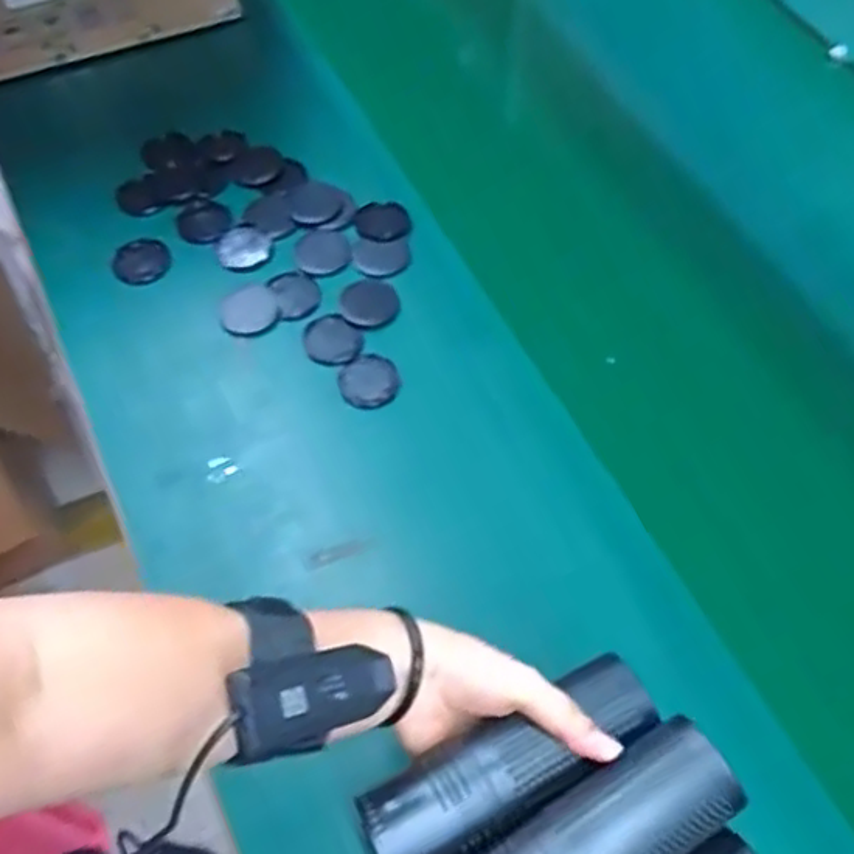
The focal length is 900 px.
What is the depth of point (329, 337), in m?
0.745
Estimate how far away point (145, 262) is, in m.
0.793
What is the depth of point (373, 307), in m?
0.764
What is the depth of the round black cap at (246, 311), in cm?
75.9
